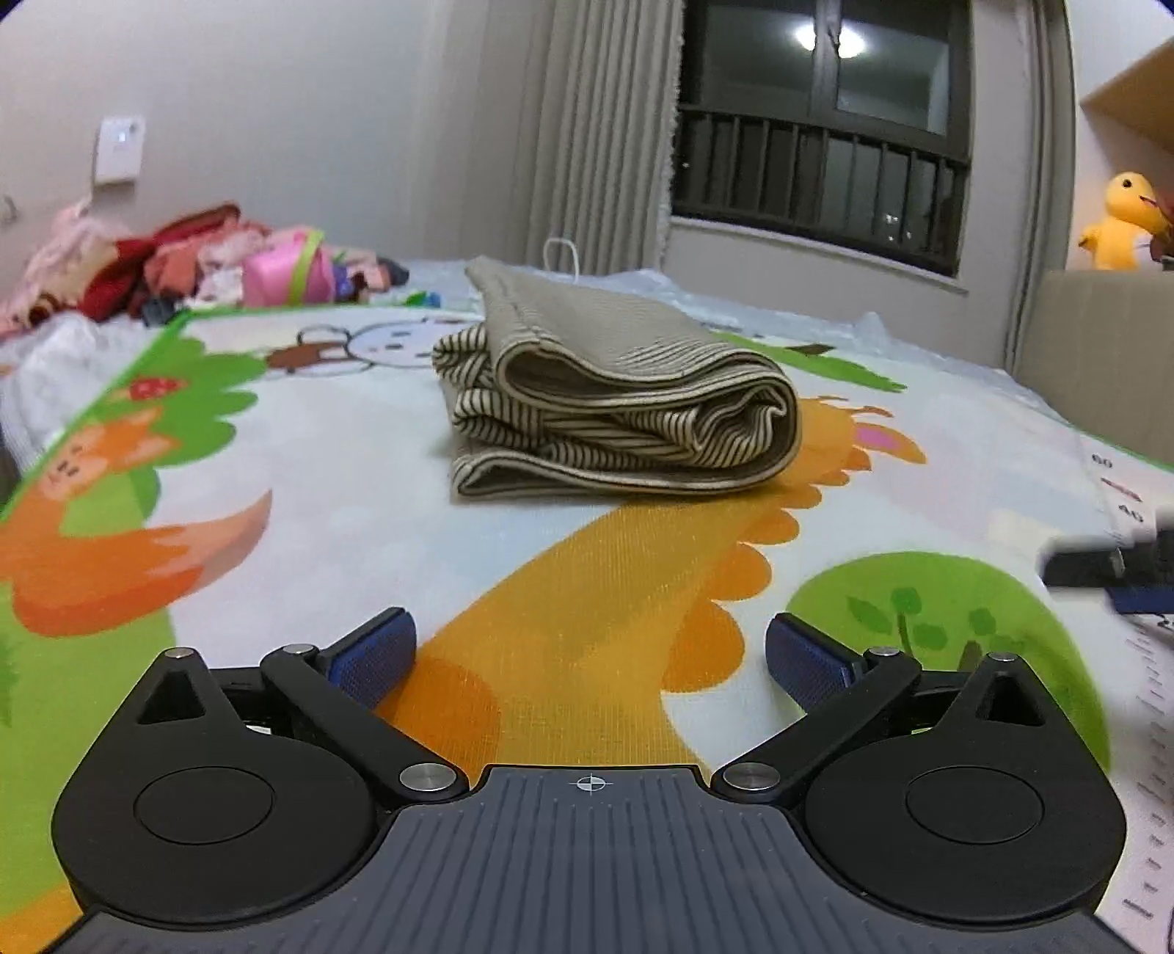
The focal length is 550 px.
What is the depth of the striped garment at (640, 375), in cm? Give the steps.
Actual size ≈ 14.9 cm
Edge pixels: (440, 378), (783, 373)
Size in the image = √((783 - 440)² + (378 - 373)²) = 343 px
Depth = focal length × actual size / size in the image = 550 × 14.9 / 343 = 23.9 cm
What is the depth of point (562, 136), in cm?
200.1
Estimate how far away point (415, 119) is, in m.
1.523
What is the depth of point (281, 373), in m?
0.341
